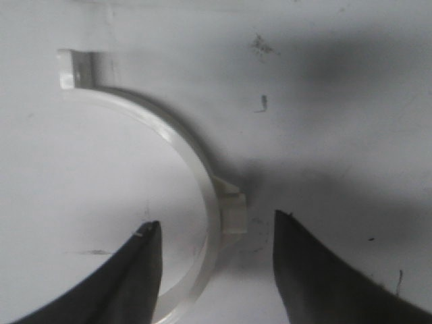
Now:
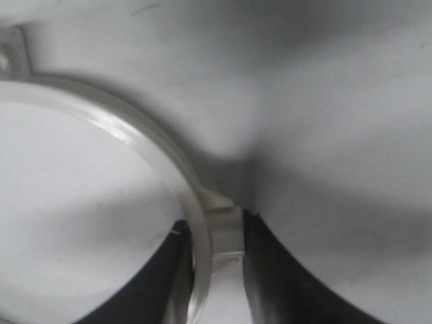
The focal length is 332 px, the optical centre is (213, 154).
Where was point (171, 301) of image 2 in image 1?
on the gripper
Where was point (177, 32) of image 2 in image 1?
out of view
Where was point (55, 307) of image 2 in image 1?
out of view
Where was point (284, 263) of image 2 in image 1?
on the gripper
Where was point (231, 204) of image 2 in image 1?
moved
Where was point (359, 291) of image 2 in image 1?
out of view
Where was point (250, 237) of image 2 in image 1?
on the gripper
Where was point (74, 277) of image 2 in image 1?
out of view
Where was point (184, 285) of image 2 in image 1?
on the gripper
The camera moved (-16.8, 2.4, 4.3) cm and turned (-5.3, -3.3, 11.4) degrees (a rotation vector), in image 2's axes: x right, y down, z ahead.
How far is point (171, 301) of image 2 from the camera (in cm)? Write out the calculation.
Same point in image 1: it moves with the camera, so can't triangulate
Depth by eye ≈ 7.1 cm
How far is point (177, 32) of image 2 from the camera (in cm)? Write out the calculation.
Same point in image 1: out of view, so can't triangulate
Depth by eye ≈ 11.7 cm
